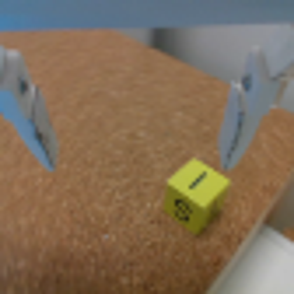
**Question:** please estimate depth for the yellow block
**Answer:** About 25.7 cm

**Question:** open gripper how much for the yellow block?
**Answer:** About 3.6 cm

